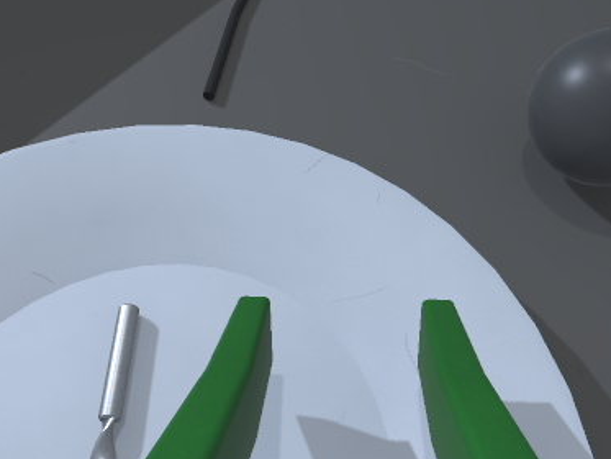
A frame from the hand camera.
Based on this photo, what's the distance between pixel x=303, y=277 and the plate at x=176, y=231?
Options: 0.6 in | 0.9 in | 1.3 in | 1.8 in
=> 1.8 in
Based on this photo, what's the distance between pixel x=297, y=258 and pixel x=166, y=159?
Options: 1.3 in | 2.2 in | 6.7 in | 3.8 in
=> 2.2 in
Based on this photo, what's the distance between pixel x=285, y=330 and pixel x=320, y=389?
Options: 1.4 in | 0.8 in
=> 0.8 in
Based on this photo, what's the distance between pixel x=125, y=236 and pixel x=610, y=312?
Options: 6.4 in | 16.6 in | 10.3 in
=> 6.4 in
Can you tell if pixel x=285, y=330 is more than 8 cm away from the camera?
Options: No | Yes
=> Yes
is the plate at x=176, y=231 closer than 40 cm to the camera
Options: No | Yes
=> Yes
